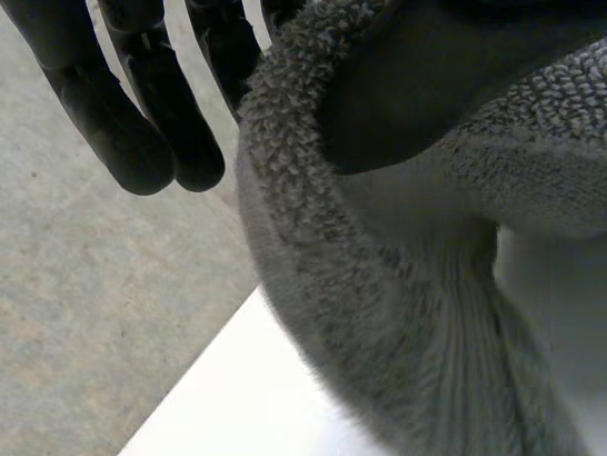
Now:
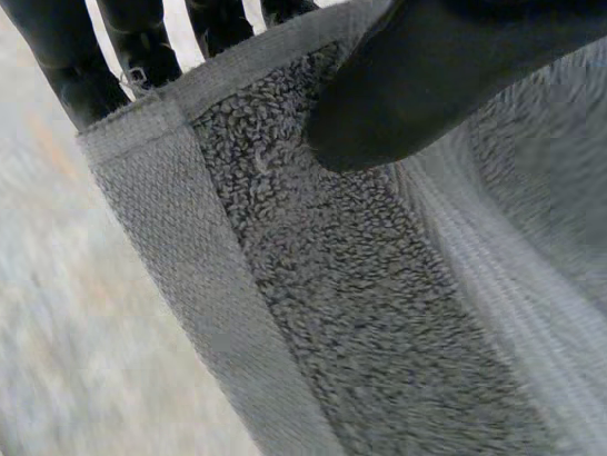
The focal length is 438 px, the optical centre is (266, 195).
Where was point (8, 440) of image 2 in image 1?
out of view
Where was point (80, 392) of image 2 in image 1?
out of view
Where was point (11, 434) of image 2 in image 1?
out of view
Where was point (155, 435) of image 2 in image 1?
out of view
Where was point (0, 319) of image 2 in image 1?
out of view
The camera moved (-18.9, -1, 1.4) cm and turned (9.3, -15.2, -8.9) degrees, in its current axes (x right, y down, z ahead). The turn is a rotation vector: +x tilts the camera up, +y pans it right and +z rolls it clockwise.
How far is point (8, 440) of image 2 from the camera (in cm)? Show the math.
Same point in image 1: out of view, so can't triangulate
Depth ≈ 47.8 cm
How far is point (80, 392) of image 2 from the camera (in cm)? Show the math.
Same point in image 1: out of view, so can't triangulate
Depth ≈ 49.8 cm
